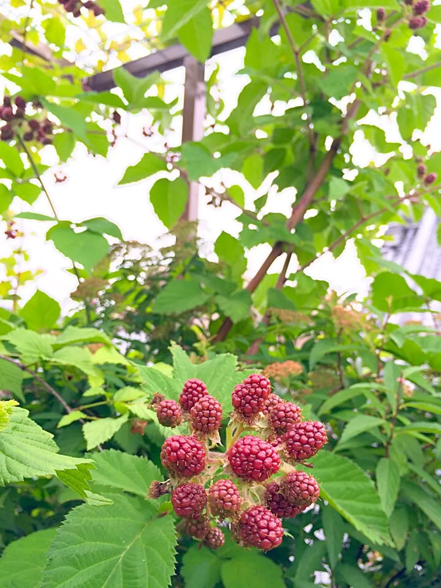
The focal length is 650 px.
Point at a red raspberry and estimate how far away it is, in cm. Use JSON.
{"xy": [253, 459], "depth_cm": 22.1}
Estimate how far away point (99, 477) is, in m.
0.270
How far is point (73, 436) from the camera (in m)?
0.368
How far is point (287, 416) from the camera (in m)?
0.242
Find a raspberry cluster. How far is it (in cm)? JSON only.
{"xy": [239, 464], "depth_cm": 22.3}
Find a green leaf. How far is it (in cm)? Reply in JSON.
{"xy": [351, 495], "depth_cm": 29.0}
